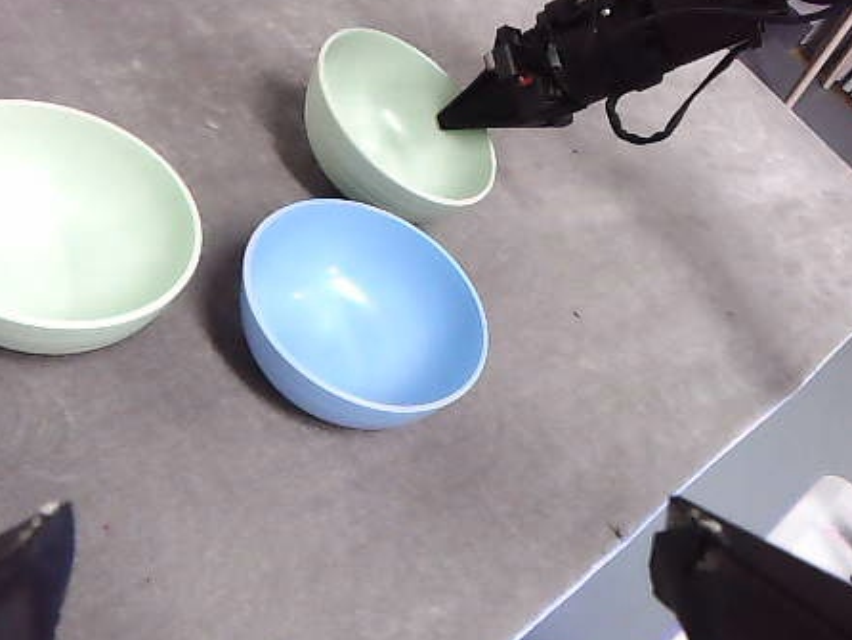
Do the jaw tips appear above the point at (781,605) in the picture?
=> yes
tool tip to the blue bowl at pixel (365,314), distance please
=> about 37.0 centimetres
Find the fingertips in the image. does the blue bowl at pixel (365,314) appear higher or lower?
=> higher
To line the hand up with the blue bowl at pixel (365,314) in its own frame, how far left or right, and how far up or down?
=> 0.2 centimetres to the left and 8.1 centimetres down
